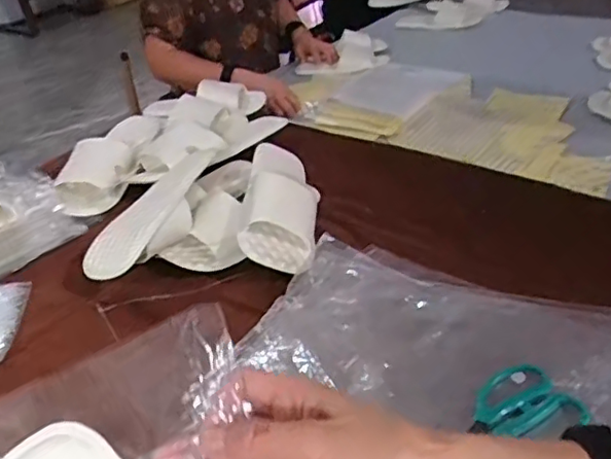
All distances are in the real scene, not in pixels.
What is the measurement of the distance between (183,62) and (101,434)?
4.285ft

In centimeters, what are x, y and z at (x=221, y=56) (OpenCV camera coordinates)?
(-21.7, -44.9, 159.9)

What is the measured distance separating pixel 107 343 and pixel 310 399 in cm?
43.1

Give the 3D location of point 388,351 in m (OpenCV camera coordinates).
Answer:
(0.082, 0.120, 0.610)

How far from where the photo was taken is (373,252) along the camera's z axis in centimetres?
77.7

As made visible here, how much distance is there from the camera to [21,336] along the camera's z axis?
697 millimetres

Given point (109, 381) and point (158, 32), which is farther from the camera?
point (158, 32)

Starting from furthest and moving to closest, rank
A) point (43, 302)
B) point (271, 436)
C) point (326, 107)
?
1. point (326, 107)
2. point (43, 302)
3. point (271, 436)

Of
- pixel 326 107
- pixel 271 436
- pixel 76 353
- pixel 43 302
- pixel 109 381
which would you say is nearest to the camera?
pixel 271 436

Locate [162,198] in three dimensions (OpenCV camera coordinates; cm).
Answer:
(-18.3, -4.0, 78.8)

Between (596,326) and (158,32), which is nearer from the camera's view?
(596,326)

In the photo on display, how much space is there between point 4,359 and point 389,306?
1.377 ft

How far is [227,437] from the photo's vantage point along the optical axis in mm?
299

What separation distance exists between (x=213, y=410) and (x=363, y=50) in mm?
1521

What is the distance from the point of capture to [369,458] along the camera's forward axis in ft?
0.920

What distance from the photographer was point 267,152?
887 millimetres

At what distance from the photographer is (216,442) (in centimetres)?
30.2

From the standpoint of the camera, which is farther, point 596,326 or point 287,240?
point 287,240

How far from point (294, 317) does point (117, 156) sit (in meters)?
0.494

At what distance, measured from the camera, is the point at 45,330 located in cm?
69.8

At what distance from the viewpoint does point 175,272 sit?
2.523 ft

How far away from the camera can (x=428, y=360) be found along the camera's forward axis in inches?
23.94

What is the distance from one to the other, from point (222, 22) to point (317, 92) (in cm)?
30.4
